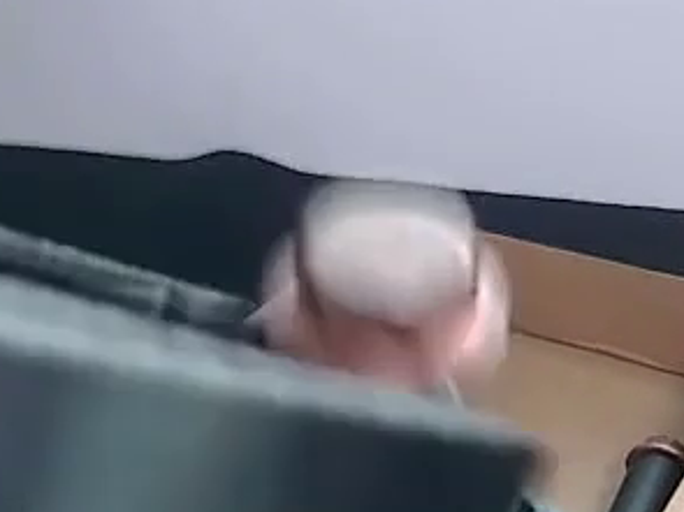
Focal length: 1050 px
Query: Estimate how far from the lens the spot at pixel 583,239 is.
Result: 45.5cm
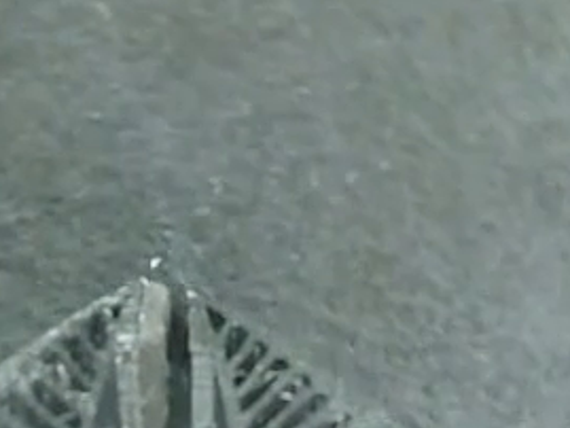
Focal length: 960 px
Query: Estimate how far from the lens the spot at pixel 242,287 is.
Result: 14.0cm
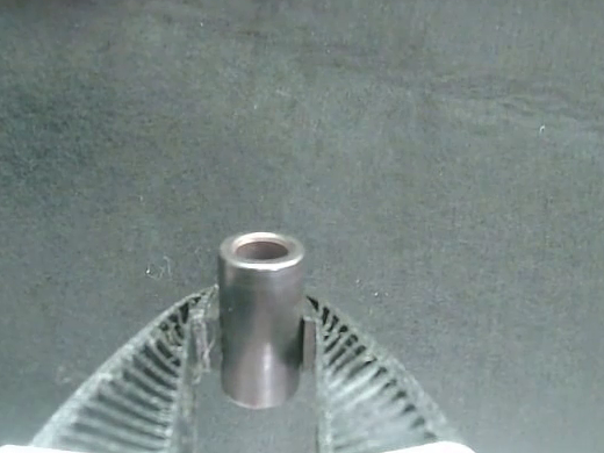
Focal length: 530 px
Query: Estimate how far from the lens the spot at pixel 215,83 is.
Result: 23.8cm
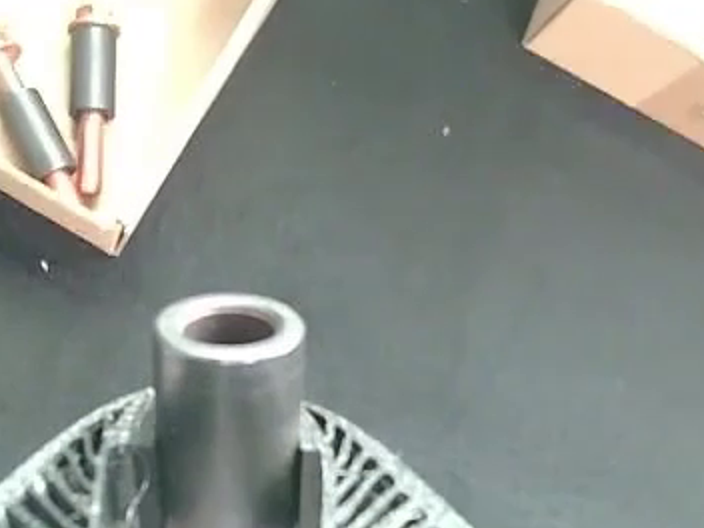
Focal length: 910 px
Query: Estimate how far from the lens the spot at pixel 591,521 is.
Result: 38.1cm
